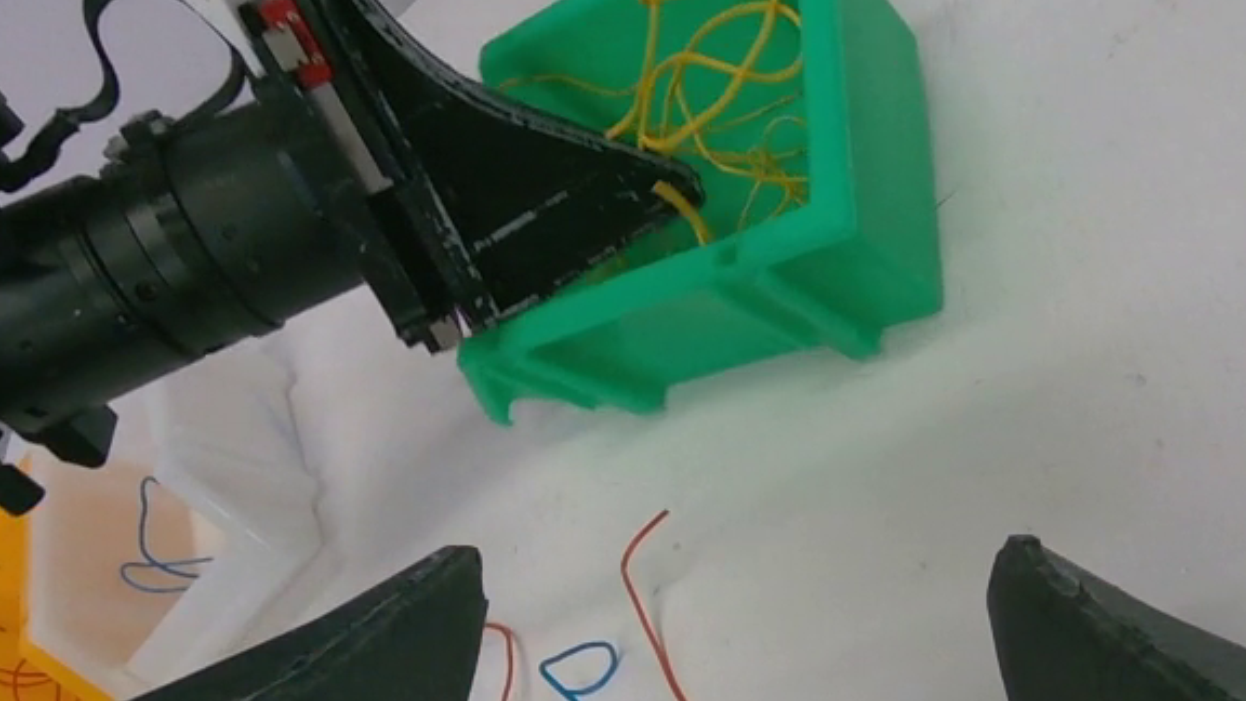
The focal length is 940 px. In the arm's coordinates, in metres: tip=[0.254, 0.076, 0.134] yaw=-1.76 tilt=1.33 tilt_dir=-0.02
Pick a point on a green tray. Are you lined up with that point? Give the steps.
Green tray: pixel (807, 280)
Where the gripper would land if lowered straight down: (1020, 668)
Error right in the picture ≈ -0.031 m
Error up in the picture ≈ 0.104 m
Picture right, in the arm's axes = (cos(yaw), sin(yaw)) = (cos(-1.76), sin(-1.76)) = (-0.188, -0.982)
Picture up, in the arm's axes = (-sin(yaw), cos(yaw)) = (0.982, -0.188)
Move = error right × picture right + error up × picture up = -0.031 × (-0.188, -0.982) + 0.104 × (0.982, -0.188) = (0.108, 0.011) m
Target = tip + move = (0.254, 0.076) + (0.108, 0.011) = (0.362, 0.087) m
Distance to move = √(0.108² + 0.011²) = 0.109 m
Lined up (within 0.02 m)? 0.109 ≥ 0.02, so no
